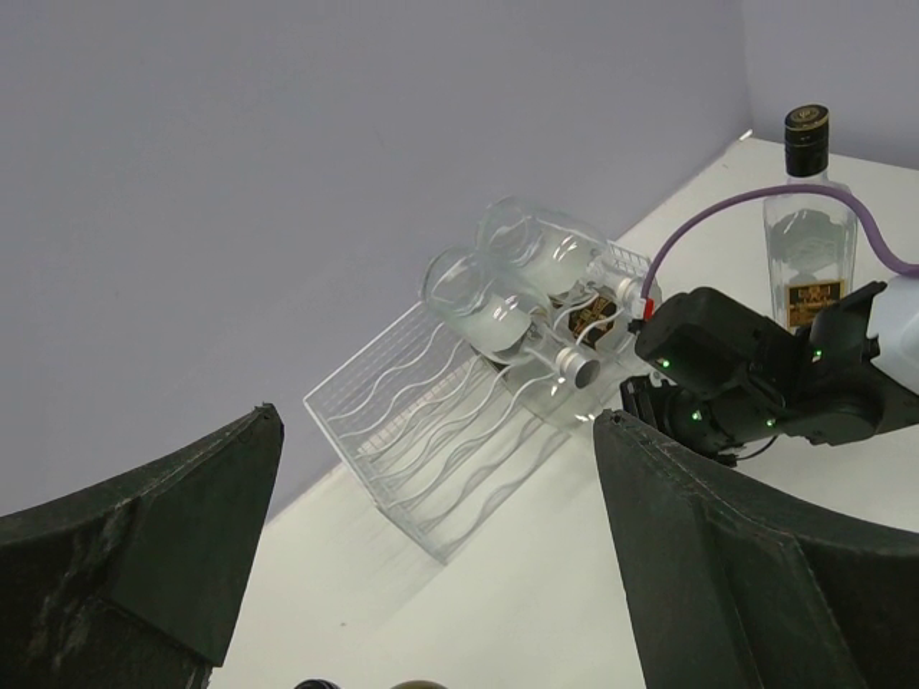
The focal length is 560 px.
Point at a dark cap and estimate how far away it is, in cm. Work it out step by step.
Location: (809, 121)
Edges: (806, 105), (806, 175)
Apparent span = 175 - 105 = 70 px
Actual span ≈ 5.1 cm
Distance = focal length * actual span / apparent span = 560 * 5.1 / 70 = 40.8 cm
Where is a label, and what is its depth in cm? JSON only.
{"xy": [809, 300], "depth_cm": 50.3}
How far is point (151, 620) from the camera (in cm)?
8.8
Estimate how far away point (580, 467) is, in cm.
62.0
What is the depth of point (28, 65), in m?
0.444
